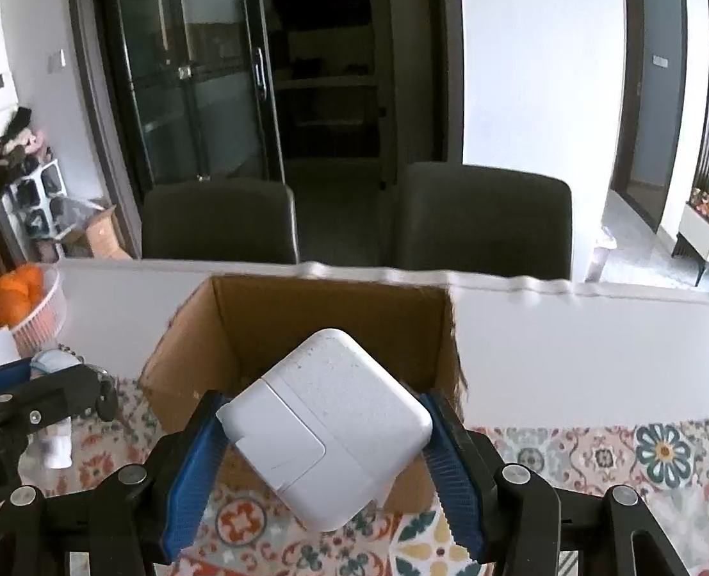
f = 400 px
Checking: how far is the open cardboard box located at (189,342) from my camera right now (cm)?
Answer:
34.4 cm
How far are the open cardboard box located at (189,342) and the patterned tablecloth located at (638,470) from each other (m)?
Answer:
0.495 m
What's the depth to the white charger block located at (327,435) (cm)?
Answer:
9.4 cm
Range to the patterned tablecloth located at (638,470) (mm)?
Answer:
318 mm
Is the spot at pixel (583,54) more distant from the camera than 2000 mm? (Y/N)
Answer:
N
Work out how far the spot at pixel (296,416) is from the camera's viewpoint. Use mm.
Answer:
95 mm
